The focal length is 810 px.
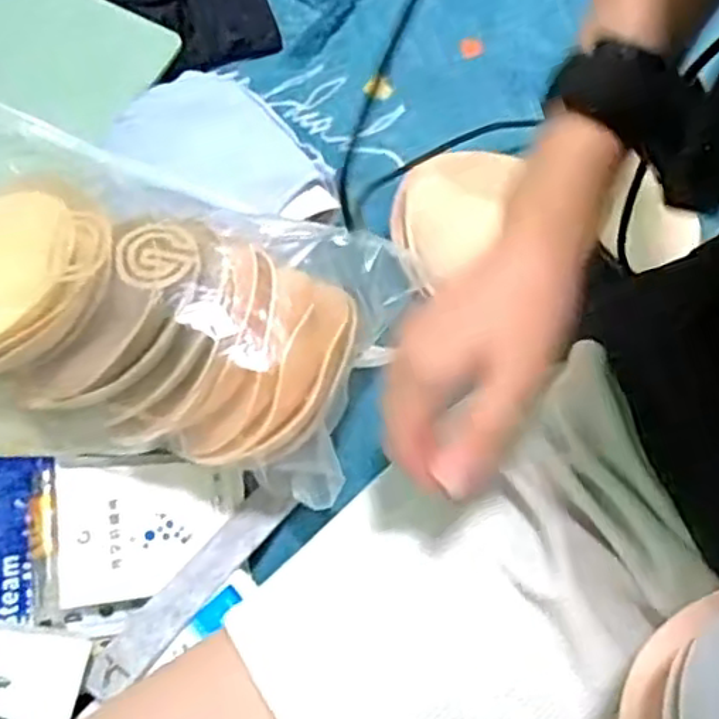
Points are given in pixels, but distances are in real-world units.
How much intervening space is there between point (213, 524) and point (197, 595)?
47mm

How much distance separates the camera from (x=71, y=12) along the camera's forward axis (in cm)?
64.2

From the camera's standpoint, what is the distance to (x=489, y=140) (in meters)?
0.573

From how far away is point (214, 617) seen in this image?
455 mm

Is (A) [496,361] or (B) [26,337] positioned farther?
(B) [26,337]

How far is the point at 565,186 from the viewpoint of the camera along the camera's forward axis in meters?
0.342

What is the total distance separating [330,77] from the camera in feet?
2.144

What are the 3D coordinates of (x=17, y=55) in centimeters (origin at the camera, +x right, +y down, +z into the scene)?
(-25.7, -23.0, 62.7)

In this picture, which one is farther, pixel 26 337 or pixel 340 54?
pixel 340 54

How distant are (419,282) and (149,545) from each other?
0.734 feet

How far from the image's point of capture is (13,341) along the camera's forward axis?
44.4cm

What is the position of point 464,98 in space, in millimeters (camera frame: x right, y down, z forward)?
(84, -207, 630)

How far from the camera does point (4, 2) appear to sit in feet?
2.093

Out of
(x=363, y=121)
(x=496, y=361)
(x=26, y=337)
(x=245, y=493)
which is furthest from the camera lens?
(x=363, y=121)

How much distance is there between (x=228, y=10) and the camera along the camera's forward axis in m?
0.673

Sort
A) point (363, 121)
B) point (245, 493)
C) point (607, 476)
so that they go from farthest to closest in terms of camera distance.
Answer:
point (363, 121), point (245, 493), point (607, 476)

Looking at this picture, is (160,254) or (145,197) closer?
(160,254)

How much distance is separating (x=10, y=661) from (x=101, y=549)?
0.237 feet

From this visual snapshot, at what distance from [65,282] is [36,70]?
0.267 m

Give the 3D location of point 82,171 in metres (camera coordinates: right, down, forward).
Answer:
(-0.174, -0.119, 0.523)

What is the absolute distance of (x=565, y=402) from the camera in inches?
16.60

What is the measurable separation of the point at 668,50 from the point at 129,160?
0.348 m

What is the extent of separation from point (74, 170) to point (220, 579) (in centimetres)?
27.0
